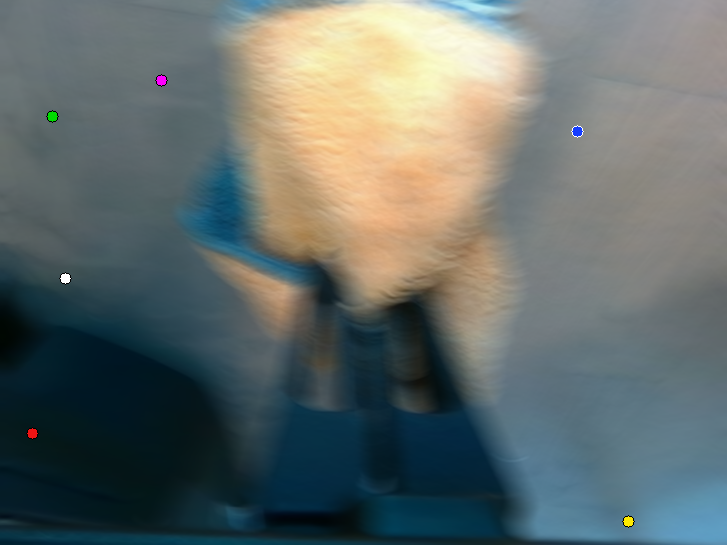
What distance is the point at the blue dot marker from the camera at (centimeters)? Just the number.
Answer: 37.8
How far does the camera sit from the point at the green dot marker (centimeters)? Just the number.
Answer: 34.4
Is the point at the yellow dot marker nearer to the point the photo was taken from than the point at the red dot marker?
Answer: No
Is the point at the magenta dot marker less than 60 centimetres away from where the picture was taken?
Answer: Yes
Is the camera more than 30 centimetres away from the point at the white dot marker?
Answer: Yes
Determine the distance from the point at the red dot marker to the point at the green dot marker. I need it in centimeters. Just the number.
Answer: 22.8
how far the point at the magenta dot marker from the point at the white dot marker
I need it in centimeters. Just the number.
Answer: 21.8
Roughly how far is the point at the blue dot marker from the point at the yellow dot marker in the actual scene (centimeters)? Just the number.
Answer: 66.5
